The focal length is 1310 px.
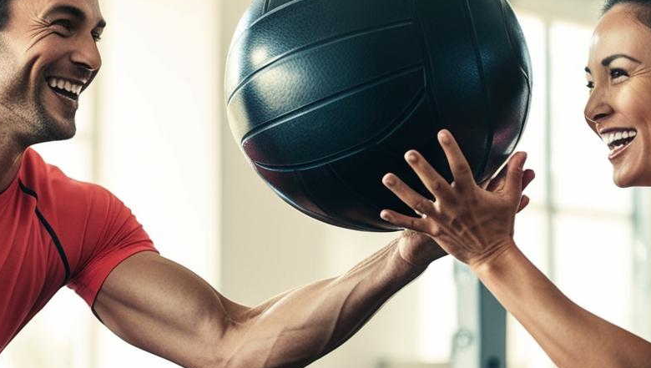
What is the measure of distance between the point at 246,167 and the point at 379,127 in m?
3.69

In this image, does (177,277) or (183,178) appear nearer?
(177,277)

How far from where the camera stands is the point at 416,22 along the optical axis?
1764 millimetres

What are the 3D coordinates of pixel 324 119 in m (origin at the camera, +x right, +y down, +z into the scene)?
(0.00, -0.09, 1.76)

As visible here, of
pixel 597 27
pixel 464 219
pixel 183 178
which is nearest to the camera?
pixel 464 219

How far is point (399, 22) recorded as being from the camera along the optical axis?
1.76 metres

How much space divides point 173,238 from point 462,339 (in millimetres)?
2204

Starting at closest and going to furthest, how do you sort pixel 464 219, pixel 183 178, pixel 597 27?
1. pixel 464 219
2. pixel 597 27
3. pixel 183 178

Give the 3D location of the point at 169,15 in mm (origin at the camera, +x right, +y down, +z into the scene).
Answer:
(-652, -702, 5473)

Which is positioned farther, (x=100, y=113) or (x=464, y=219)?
(x=100, y=113)

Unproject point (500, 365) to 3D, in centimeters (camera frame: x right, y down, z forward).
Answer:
(45, 47, 339)

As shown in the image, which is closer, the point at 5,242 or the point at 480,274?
the point at 480,274

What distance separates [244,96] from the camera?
186 centimetres

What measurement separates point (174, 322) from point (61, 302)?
3.37m

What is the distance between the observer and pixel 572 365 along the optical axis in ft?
5.47

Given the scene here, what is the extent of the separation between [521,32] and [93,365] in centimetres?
402

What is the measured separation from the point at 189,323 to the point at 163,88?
333cm

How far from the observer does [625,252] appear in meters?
5.39

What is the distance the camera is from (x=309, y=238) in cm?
549

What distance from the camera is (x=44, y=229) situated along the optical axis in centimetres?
228

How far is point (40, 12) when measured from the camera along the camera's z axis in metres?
2.26

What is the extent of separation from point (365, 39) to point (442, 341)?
14.5ft

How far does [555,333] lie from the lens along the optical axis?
5.50 ft
